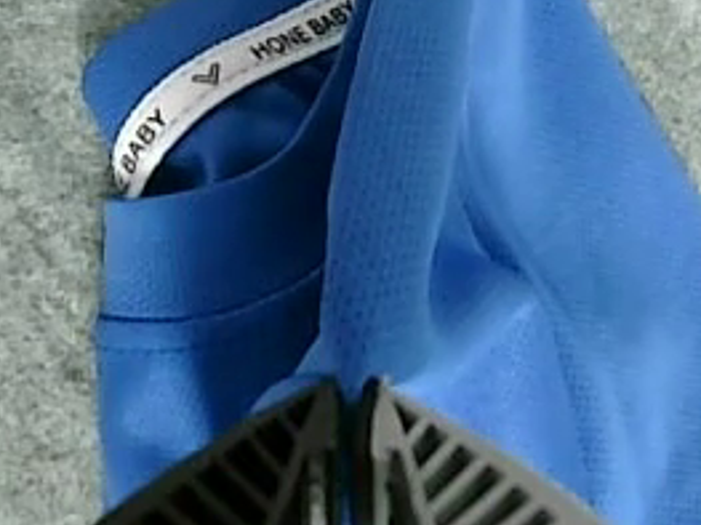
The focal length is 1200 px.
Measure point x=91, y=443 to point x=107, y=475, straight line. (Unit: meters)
0.009 meters.
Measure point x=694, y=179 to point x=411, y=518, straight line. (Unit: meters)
0.165 meters.
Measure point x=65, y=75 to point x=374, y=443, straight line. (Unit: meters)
0.128 meters.
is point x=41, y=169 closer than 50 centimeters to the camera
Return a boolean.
True
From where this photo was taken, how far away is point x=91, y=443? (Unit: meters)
0.226 meters.
